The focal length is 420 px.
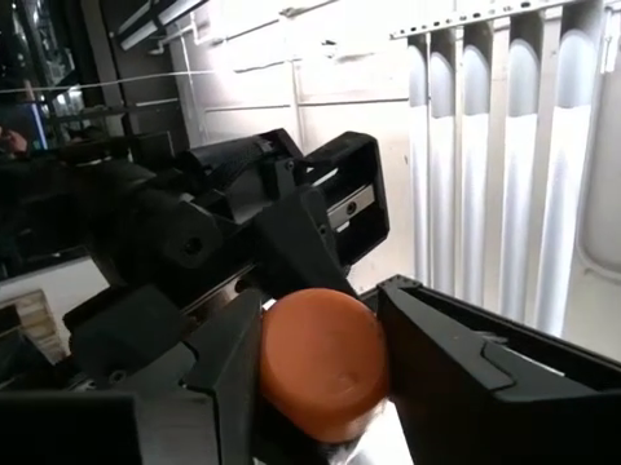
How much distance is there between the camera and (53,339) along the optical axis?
453.6cm

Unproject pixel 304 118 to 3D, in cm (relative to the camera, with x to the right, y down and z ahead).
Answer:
(-4.6, -77.8, 286.0)

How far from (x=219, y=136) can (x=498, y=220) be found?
10.559 ft

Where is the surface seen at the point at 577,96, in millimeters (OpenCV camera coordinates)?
(758, -389, 1233)

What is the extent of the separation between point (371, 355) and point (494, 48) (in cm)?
146.4

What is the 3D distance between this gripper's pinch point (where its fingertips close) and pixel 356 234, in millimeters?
109

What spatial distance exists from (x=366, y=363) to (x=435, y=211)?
1745 millimetres

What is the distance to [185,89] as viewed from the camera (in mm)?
4517

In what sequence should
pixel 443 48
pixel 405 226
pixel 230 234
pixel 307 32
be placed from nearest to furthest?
pixel 230 234 → pixel 443 48 → pixel 405 226 → pixel 307 32

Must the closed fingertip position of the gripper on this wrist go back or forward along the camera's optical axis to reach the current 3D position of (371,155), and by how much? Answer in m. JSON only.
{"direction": "forward", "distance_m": 0.079}

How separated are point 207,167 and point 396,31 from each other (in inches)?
57.83

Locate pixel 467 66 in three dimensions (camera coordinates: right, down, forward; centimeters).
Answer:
(50.0, -53.2, 137.0)

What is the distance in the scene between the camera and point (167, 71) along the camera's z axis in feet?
14.770

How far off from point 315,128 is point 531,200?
1620 mm

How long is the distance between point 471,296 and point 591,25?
1.033 m

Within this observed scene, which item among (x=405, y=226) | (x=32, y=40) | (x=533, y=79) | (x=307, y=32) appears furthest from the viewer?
(x=32, y=40)

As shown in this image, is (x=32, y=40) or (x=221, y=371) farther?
(x=32, y=40)

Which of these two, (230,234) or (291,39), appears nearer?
(230,234)

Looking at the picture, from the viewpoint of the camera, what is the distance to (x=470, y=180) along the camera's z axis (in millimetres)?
1540

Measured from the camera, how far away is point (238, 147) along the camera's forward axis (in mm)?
259

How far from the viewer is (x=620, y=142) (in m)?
1.429

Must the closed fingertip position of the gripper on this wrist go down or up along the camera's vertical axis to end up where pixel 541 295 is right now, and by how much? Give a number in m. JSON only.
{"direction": "down", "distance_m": 0.208}

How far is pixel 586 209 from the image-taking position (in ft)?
5.167

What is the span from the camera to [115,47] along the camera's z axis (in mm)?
4121

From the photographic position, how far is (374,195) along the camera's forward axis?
0.659ft

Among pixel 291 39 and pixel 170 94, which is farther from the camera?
pixel 170 94

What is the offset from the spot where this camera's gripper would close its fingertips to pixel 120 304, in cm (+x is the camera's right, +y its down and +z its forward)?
(-6.2, 0.2, 1.5)
